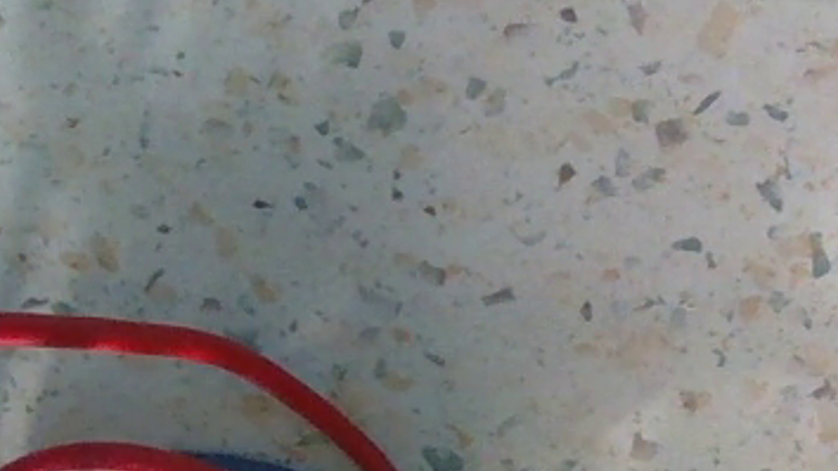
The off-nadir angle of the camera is 9 degrees.
